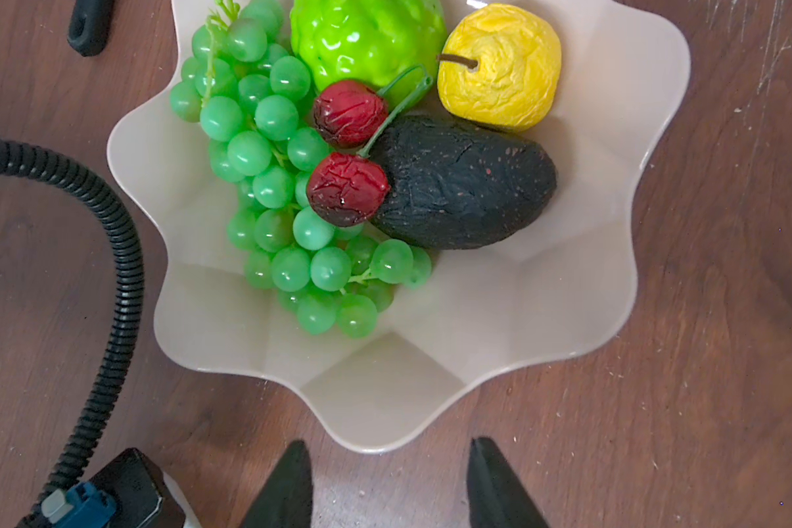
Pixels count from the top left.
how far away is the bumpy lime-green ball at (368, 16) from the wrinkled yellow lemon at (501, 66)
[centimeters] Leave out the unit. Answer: 5.8
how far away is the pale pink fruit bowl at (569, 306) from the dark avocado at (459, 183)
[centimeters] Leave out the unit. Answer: 6.1
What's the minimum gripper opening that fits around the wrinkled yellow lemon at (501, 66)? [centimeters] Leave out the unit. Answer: 5.1
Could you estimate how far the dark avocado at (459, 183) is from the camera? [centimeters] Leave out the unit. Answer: 18.0
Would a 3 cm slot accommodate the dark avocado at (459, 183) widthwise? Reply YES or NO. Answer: NO
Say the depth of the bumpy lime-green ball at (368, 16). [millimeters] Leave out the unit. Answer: 184
